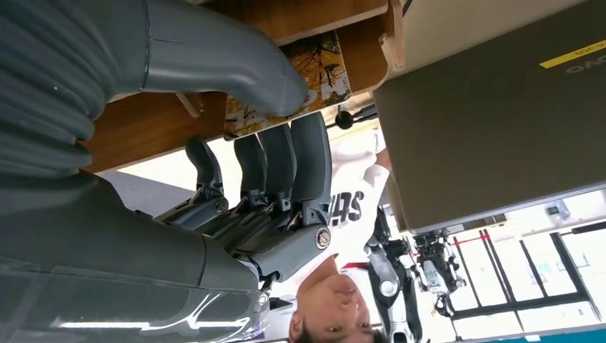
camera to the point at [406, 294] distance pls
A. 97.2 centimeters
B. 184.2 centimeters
B
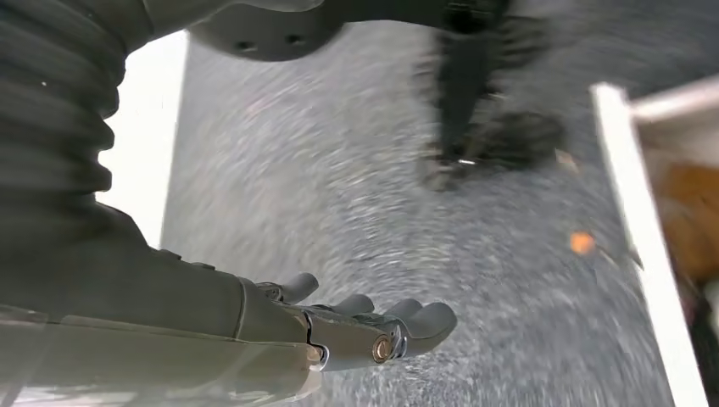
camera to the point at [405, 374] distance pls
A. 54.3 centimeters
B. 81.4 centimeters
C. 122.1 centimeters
A
